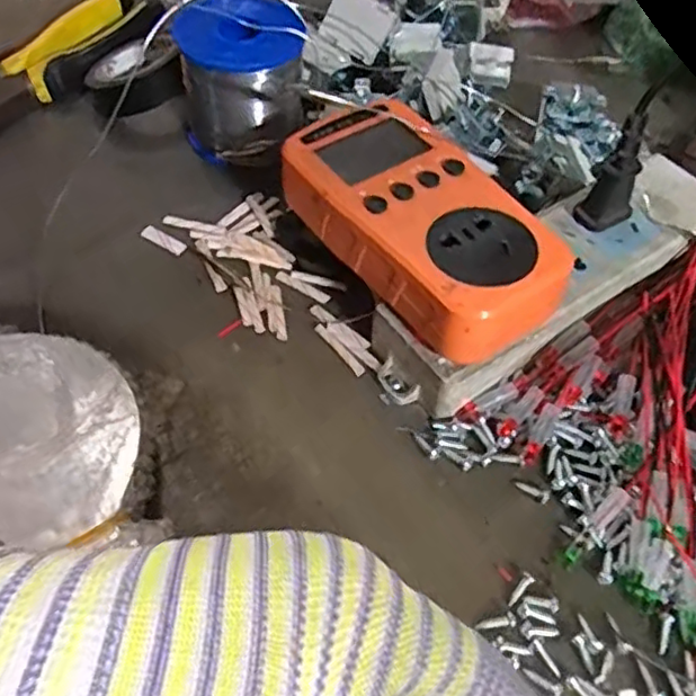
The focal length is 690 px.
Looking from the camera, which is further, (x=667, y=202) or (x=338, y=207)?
(x=667, y=202)

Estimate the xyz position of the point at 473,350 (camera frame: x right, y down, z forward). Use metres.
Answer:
(0.047, 0.001, 0.260)

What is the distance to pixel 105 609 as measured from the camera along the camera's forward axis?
0.429 feet

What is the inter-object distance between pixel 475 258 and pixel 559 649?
145 mm

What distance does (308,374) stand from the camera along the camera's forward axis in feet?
1.02

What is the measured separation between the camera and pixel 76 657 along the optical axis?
12.5 cm

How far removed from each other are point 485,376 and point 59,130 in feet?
0.90

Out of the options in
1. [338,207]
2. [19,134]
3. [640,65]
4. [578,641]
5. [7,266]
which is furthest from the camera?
[640,65]

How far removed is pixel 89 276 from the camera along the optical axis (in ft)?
1.09

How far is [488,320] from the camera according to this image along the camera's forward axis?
0.25m

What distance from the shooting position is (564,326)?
29.9 centimetres

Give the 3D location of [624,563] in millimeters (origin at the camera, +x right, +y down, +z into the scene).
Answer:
(105, 82, 263)

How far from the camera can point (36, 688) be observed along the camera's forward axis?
0.398ft

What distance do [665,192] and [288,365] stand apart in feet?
0.66

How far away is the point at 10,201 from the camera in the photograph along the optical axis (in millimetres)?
343

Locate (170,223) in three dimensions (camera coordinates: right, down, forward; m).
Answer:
(-0.090, -0.063, 0.354)

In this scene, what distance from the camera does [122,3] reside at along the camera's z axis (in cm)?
43.7

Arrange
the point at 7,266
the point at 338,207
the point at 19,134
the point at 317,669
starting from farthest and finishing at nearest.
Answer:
the point at 19,134 → the point at 7,266 → the point at 338,207 → the point at 317,669

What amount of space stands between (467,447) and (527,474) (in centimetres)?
2.6

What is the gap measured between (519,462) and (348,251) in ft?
0.37

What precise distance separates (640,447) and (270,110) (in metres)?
0.24

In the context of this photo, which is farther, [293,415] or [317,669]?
[293,415]

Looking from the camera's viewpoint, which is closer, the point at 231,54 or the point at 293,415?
the point at 293,415
